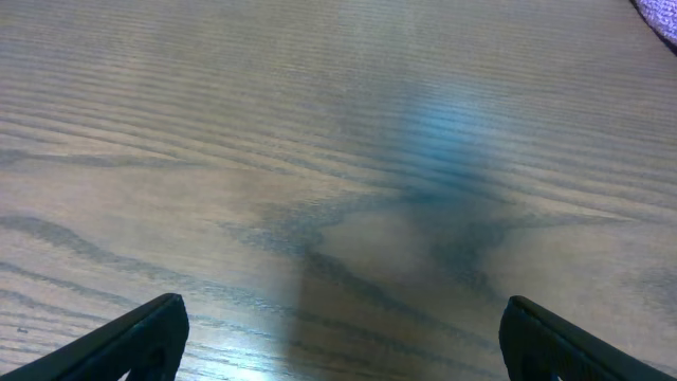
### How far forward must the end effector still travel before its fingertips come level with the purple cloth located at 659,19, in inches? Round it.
8 in

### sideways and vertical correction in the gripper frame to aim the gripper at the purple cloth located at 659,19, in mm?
right: 224 mm, then up: 75 mm

